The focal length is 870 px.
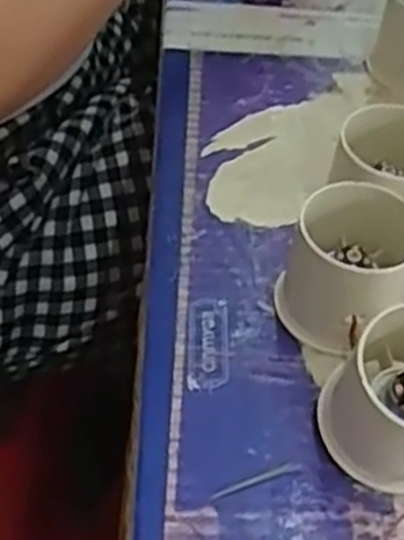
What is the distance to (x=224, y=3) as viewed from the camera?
530 millimetres

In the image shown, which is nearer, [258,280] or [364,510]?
[364,510]

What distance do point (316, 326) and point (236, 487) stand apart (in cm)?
7.7

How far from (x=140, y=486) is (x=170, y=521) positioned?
0.018 metres

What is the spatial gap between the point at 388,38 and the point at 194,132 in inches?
4.81

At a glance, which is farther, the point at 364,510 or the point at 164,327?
the point at 164,327

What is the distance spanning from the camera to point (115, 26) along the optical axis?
0.655 m

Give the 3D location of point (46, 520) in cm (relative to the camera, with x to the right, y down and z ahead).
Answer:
(-14.4, 23.2, 81.3)

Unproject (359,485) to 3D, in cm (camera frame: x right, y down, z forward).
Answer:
(5.9, 8.0, 32.5)

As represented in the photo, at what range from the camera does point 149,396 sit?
344 millimetres

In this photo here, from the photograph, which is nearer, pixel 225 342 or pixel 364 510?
pixel 364 510

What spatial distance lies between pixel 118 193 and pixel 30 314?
96mm

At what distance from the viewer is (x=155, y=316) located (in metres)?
0.369

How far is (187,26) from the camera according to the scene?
20.16 inches

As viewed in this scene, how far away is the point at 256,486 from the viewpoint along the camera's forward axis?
0.322 m

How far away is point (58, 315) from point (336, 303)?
0.261m

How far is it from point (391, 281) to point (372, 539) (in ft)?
0.320

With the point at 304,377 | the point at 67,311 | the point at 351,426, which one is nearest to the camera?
the point at 351,426

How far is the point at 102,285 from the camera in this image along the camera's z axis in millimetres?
566

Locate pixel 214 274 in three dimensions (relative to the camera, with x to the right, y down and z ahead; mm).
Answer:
(6, 2, 389)

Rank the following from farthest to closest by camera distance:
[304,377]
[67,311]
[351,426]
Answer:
[67,311] → [304,377] → [351,426]

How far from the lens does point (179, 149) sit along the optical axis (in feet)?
1.450

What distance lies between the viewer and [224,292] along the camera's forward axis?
0.384m
